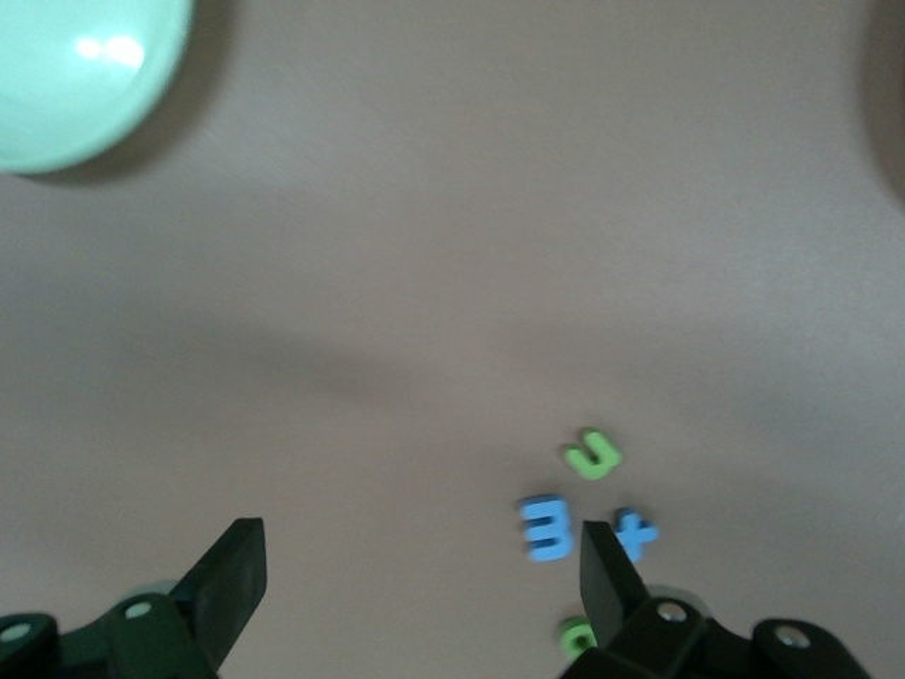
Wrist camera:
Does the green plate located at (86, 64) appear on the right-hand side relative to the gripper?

No.

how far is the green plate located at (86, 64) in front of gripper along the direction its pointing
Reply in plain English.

To be level with the green plate located at (86, 64), the gripper must still advance 5.2 inches.

